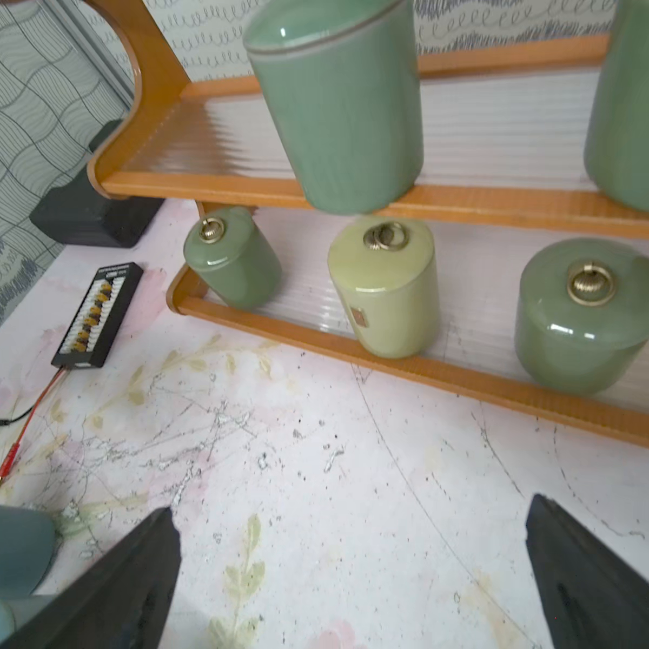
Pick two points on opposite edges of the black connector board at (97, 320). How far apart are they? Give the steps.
Actual span ~ 14.2 cm
Edges: (75, 367), (124, 264)
Apparent span = sqrt((124 - 75)**2 + (367 - 264)**2) = 114 px
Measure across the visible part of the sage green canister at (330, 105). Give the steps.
Actual span ~ 7.5 cm
Edges: (269, 110), (420, 98)
Apparent span = sqrt((420 - 269)**2 + (110 - 98)**2) = 151 px
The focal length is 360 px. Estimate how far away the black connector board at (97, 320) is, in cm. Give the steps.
Distance = focal length * actual span / apparent span = 360 * 14.2 / 114 = 44.8 cm
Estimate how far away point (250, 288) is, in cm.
36.6
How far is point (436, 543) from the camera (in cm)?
25.8
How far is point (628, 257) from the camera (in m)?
0.21
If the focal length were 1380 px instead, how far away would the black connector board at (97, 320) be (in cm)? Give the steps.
Distance = focal length * actual span / apparent span = 1380 * 14.2 / 114 = 171.9 cm
